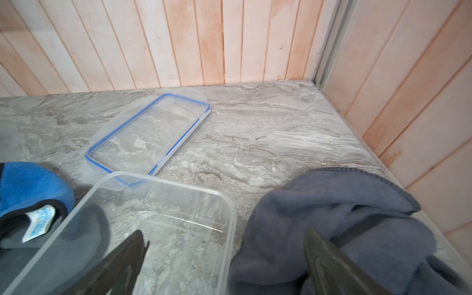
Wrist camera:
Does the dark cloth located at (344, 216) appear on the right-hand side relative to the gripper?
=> Yes.
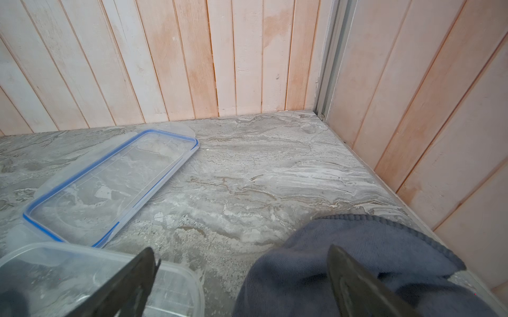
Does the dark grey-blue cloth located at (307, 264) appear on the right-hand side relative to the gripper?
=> Yes.
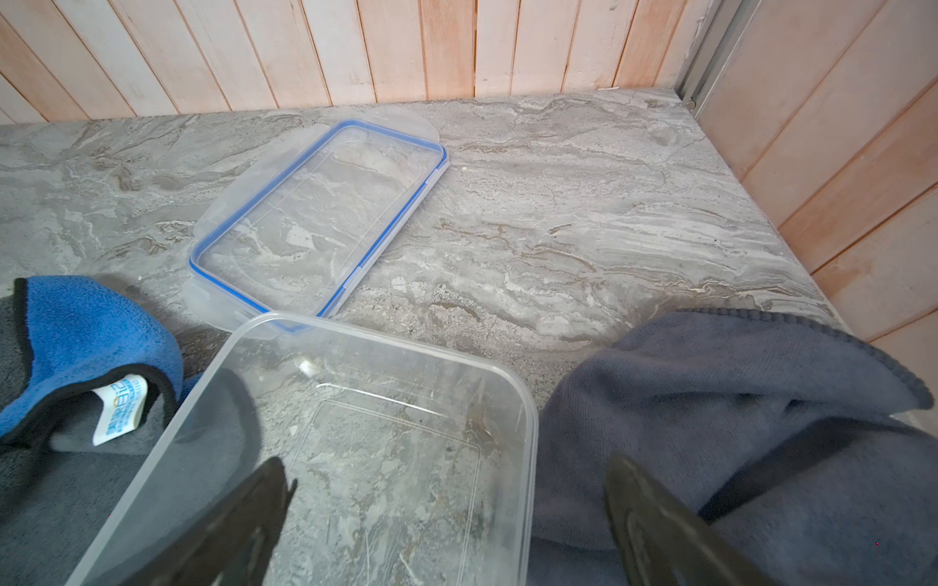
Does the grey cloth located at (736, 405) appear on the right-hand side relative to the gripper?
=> Yes.
